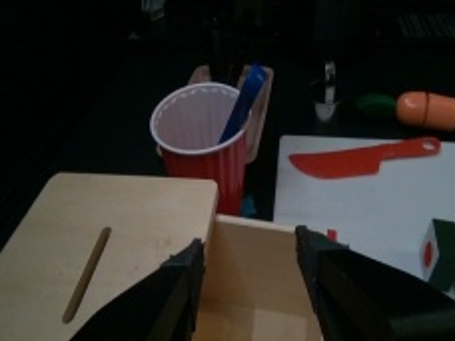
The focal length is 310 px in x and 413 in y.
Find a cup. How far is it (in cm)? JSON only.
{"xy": [188, 124], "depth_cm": 32.4}
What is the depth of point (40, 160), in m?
0.427
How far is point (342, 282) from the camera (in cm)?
9.7
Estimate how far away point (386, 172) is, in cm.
36.1
